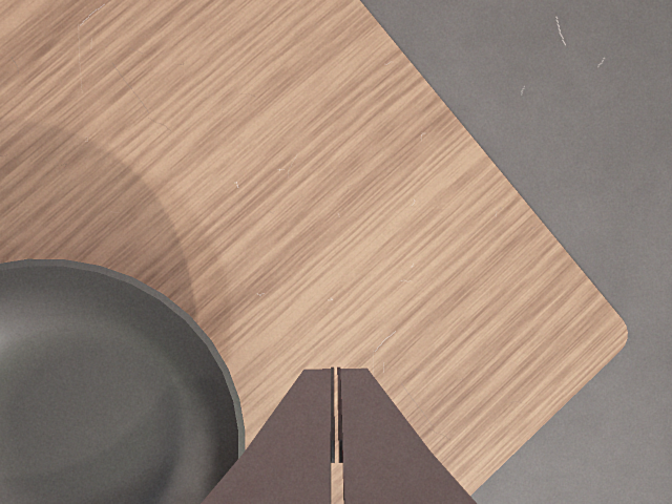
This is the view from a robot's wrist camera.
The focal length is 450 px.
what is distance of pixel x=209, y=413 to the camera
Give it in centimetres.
Its depth is about 22.4 centimetres.
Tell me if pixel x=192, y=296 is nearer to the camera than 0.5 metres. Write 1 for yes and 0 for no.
1
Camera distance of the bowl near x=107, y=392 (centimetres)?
I'd estimate 22.9 centimetres.
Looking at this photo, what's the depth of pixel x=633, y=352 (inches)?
It's roughly 10.5 inches from the lens.
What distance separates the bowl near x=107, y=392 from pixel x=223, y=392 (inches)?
It's about 2.6 inches.
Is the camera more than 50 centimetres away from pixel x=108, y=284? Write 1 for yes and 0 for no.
0
